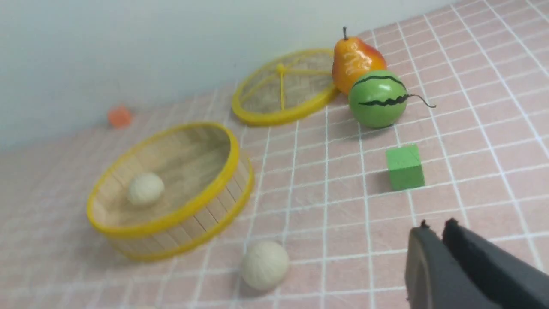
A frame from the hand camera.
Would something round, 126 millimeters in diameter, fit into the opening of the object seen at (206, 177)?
Yes
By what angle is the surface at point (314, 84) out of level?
Around 12°
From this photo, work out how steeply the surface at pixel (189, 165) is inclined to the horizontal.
Around 5°
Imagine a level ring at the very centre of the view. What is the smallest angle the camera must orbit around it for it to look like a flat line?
Around 37°
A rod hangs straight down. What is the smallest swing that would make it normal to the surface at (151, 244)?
Around 89°
